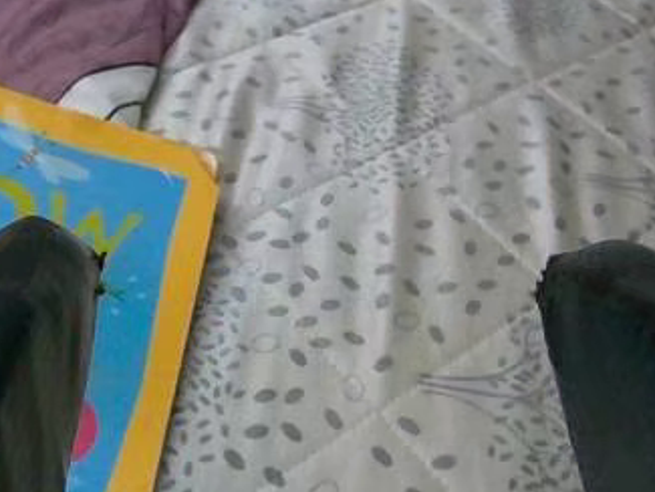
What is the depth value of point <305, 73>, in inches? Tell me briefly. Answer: 16.4 inches.
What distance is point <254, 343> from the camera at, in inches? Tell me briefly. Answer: Roughly 12.2 inches from the viewpoint.
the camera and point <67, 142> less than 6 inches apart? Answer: no
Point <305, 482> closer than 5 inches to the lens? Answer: no
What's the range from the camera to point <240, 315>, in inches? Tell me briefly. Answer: Maybe 12.5 inches.
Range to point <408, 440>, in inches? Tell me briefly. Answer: About 11.6 inches from the camera.
